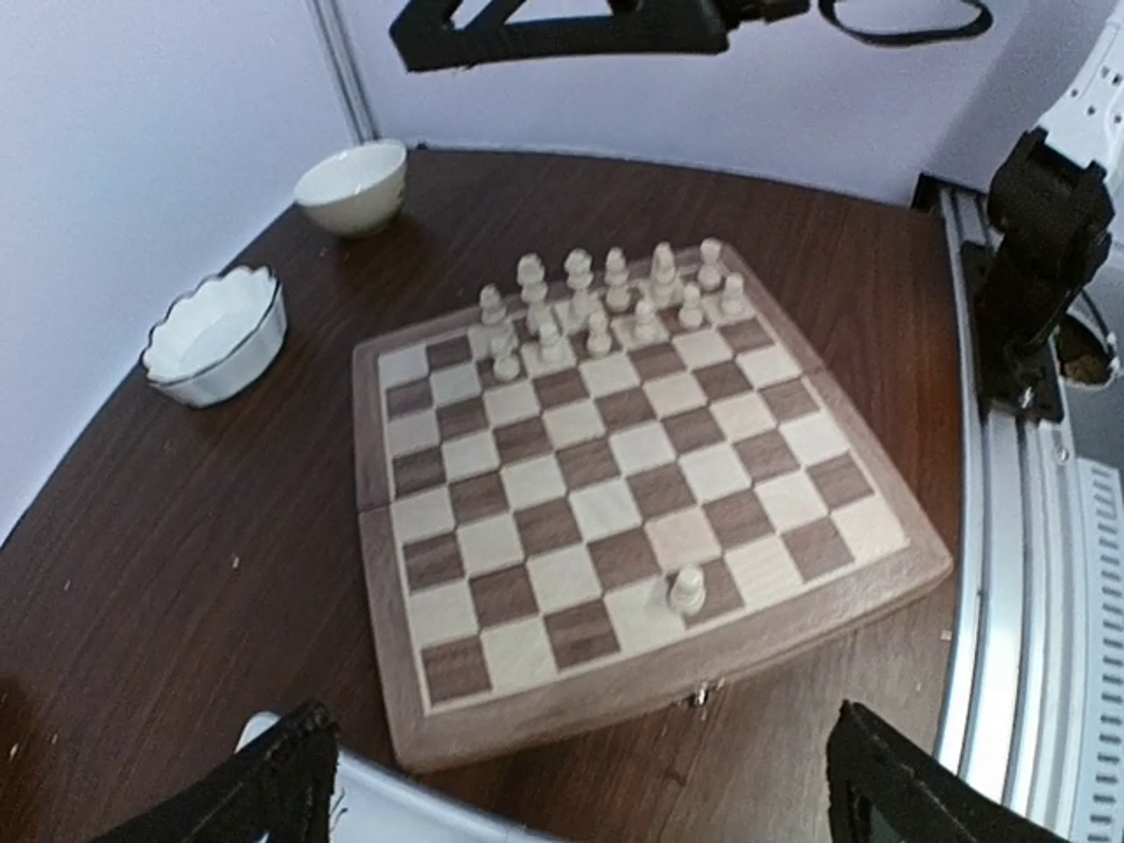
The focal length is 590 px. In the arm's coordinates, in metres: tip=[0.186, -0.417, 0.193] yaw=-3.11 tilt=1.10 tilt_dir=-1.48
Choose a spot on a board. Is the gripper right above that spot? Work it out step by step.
Board: at (536, 508)
Going straight down, the gripper lands at: (629, 800)
Offset right in the picture ≈ -0.042 m
Offset up in the picture ≈ 0.143 m
Picture right, in the arm's axes = (cos(yaw), sin(yaw)) = (cos(-3.11), sin(-3.11)) = (-1.000, -0.032)
Picture up, in the arm's axes = (-sin(yaw), cos(yaw)) = (0.032, -1.000)
Move = offset right × picture right + offset up × picture up = -0.042 × (-1.000, -0.032) + 0.143 × (0.032, -1.000) = (0.047, -0.142) m
Goal = tip + move = (0.186, -0.417) + (0.047, -0.142) = (0.233, -0.559) m
Length of the move = √(0.047² + (-0.142)²) = 0.150 m
Lined up (within 0.02 m)? 0.150 ≥ 0.02, so no
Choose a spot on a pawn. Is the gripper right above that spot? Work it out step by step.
Pawn: at (599, 343)
Going straight down, the gripper lands at: (629, 800)
Offset right in the picture ≈ -0.007 m
Offset up in the picture ≈ 0.253 m
Picture right, in the arm's axes = (cos(yaw), sin(yaw)) = (cos(-3.11), sin(-3.11)) = (-1.000, -0.032)
Picture up, in the arm's axes = (-sin(yaw), cos(yaw)) = (0.032, -1.000)
Move = offset right × picture right + offset up × picture up = -0.007 × (-1.000, -0.032) + 0.253 × (0.032, -1.000) = (0.015, -0.253) m
Goal = tip + move = (0.186, -0.417) + (0.015, -0.253) = (0.201, -0.670) m
Length of the move = √(0.015² + (-0.253)²) = 0.253 m
Lined up (within 0.02 m)? 0.253 ≥ 0.02, so no
